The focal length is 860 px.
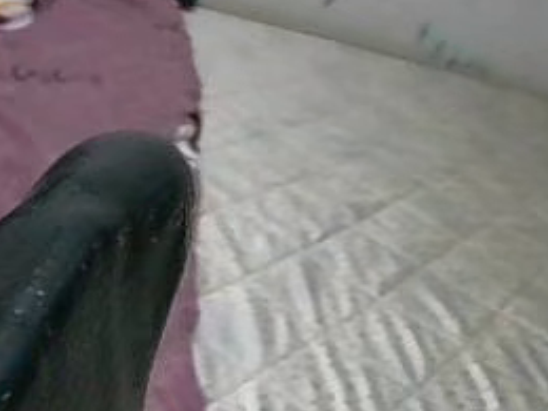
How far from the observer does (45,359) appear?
6.8cm

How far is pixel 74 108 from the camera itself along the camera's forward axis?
865mm

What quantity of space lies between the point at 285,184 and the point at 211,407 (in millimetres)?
347

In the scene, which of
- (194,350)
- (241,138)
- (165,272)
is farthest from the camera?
(241,138)

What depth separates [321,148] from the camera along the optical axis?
1023 millimetres

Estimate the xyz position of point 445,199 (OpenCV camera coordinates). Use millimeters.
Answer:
(205, -7, 1008)

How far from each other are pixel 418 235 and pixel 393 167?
14.9 centimetres

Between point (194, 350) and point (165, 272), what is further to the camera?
point (194, 350)

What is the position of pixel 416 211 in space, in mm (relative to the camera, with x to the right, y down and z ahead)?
(161, 7, 959)

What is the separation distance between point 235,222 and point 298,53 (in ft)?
1.679

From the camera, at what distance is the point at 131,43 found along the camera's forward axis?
102.3 cm

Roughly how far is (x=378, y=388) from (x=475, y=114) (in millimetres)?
711

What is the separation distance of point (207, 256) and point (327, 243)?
0.133 meters

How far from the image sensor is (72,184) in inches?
3.43

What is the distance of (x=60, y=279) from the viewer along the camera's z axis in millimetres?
72

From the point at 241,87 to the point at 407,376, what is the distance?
51.2 centimetres

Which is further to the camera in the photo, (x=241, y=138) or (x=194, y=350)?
(x=241, y=138)

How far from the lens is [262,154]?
96.3 centimetres

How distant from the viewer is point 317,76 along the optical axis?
3.993ft

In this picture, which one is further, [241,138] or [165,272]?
[241,138]

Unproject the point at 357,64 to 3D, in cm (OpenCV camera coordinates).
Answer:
(12.9, -21.9, 131.3)

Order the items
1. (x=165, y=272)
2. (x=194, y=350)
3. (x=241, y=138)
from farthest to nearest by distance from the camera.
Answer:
1. (x=241, y=138)
2. (x=194, y=350)
3. (x=165, y=272)

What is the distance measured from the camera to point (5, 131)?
0.800 meters
